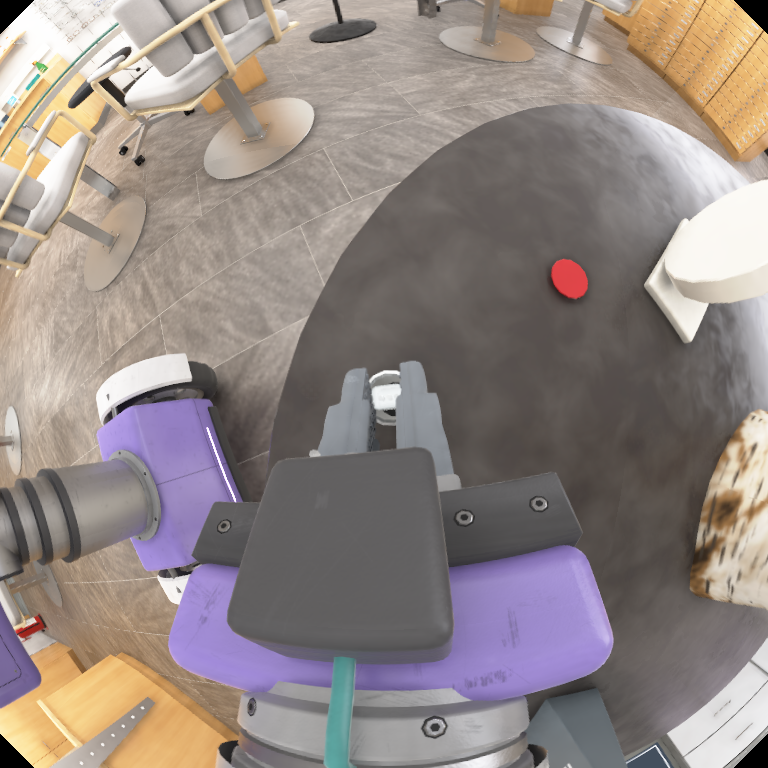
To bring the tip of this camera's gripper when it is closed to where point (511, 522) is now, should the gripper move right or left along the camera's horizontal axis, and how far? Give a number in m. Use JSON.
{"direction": "right", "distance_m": 0.026}

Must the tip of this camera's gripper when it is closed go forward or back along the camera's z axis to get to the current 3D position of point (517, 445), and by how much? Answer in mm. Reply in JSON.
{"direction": "forward", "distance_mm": 48}

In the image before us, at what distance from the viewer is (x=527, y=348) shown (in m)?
0.21

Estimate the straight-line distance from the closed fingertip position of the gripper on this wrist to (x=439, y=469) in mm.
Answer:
74

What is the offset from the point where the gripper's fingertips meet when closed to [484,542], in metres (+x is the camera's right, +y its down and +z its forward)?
(0.019, 0.031, -0.101)

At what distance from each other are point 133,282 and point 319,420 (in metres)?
1.29

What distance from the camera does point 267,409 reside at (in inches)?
32.85

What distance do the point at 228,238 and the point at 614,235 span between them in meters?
1.07

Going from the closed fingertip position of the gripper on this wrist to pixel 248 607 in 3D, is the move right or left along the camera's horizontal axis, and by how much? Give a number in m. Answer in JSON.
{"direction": "left", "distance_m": 0.020}

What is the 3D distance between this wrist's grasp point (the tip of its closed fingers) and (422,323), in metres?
0.08

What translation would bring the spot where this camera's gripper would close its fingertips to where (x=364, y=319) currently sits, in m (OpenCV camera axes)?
(-0.016, -0.049, 0.065)

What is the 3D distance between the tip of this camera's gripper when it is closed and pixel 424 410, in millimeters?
47

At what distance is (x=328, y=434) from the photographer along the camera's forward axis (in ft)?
0.37

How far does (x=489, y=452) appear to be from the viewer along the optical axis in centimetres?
20.8

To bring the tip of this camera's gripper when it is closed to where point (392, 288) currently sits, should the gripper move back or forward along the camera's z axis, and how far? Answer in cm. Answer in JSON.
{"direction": "forward", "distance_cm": 6.4}

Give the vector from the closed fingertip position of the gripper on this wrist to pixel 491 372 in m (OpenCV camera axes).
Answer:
(0.074, -0.010, 0.053)

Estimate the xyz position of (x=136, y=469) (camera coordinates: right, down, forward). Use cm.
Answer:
(-47.9, 16.6, 45.7)

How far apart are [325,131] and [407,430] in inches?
49.44

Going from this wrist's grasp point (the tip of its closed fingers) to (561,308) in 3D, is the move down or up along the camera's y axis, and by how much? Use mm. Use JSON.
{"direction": "up", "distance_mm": 60}

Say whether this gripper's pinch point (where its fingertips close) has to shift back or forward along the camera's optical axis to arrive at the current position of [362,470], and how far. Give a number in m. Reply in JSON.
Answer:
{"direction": "back", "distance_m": 0.106}
